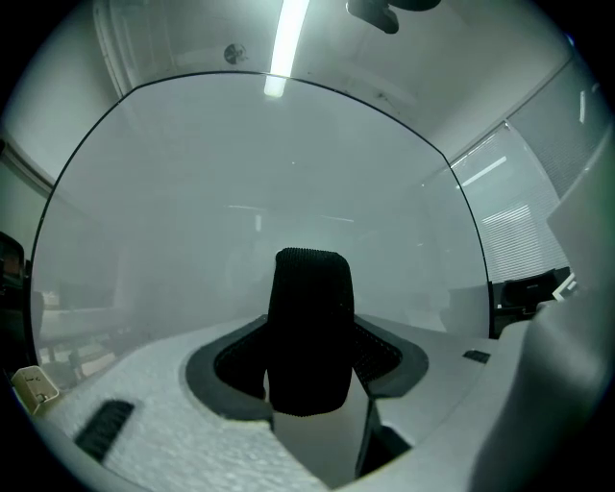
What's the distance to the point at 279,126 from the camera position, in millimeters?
Approximately 166 millimeters.
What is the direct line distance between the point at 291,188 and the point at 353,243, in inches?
Approximately 3.3 inches.
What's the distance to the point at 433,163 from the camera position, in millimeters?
Maybe 331 millimeters.
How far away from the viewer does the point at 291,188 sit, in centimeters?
It's 14.1 centimeters away.
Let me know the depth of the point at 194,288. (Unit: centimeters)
Roughly 9.1 centimeters from the viewpoint.
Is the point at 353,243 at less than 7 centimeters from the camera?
Nope.
